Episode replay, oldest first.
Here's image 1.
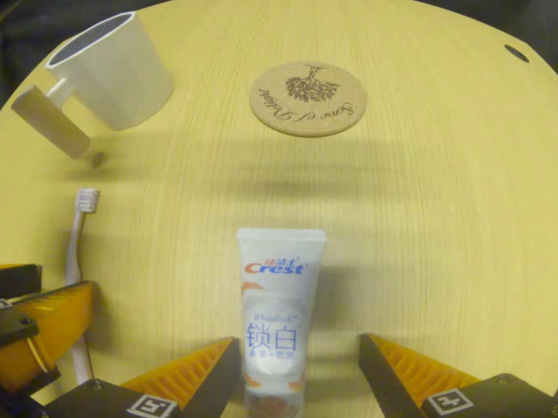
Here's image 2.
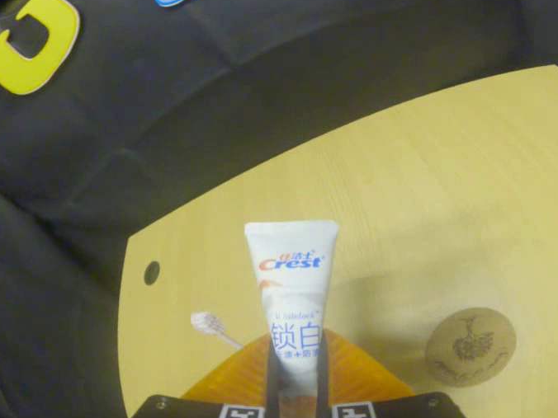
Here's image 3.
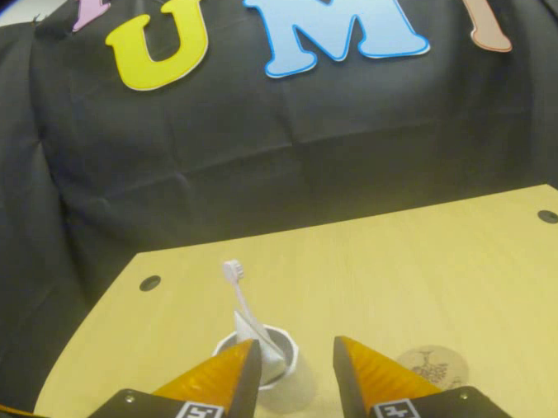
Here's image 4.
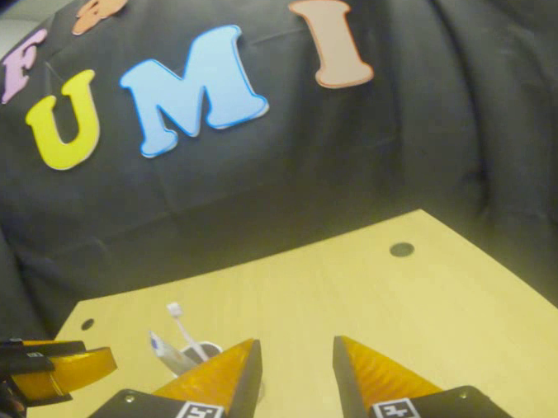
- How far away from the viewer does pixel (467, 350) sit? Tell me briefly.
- Depth: 0.236m.
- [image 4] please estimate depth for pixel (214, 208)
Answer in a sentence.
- The depth is 0.650m.
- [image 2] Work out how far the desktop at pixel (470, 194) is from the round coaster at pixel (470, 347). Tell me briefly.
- Looks like 0.197m.
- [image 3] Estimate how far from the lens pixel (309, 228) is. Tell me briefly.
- Roughly 0.576m.
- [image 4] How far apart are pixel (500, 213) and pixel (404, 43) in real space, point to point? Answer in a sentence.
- It's about 0.582m.
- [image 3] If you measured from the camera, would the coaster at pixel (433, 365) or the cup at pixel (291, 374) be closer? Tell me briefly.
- Looks like the cup.
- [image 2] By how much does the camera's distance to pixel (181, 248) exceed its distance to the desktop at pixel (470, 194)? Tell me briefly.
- Roughly 0.209m farther from the camera.
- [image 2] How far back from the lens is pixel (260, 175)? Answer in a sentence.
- The depth is 0.476m.
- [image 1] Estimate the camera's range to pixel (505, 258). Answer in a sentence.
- The depth is 0.136m.
